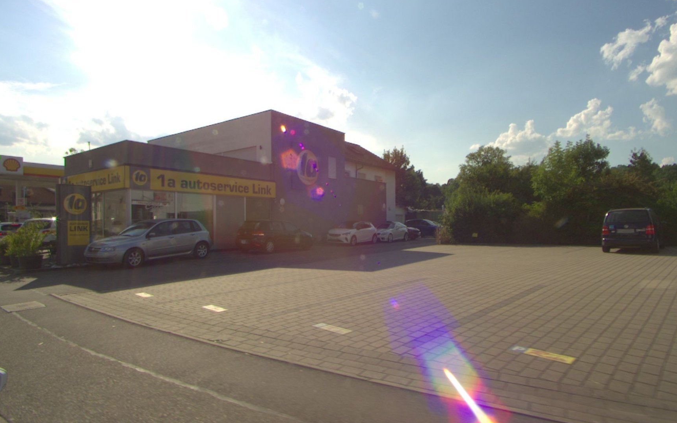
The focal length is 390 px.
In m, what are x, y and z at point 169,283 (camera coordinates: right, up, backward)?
(-4.13, -1.69, -9.56)

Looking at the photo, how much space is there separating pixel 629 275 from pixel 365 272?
625 centimetres

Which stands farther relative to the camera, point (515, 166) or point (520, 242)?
point (515, 166)

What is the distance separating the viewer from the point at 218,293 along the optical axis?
7.89m

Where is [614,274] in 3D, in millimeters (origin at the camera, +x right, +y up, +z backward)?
(6585, -1435, -8990)

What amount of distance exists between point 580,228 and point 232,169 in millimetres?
17312

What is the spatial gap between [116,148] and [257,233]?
20.3 ft

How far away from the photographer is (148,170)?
49.4ft

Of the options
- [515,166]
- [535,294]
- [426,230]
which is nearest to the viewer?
[535,294]

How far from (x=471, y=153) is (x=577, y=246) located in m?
12.3

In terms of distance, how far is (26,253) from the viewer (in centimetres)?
1216

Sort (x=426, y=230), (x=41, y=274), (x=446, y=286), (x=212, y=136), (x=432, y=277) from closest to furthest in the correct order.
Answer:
(x=446, y=286) → (x=432, y=277) → (x=41, y=274) → (x=212, y=136) → (x=426, y=230)

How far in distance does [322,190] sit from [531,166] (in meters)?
14.9

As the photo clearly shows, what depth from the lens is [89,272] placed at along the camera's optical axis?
11.8 m

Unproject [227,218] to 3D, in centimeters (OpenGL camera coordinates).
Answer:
(-516, -33, -1813)

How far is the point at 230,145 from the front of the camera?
2247 centimetres

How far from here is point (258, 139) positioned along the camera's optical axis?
21092mm

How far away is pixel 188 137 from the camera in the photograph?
25.1m

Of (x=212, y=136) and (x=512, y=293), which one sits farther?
(x=212, y=136)

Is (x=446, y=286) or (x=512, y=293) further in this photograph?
(x=446, y=286)

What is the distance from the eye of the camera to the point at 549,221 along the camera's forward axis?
65.4ft

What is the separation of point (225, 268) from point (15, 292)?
517 cm

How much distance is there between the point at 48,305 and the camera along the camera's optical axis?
23.4 feet
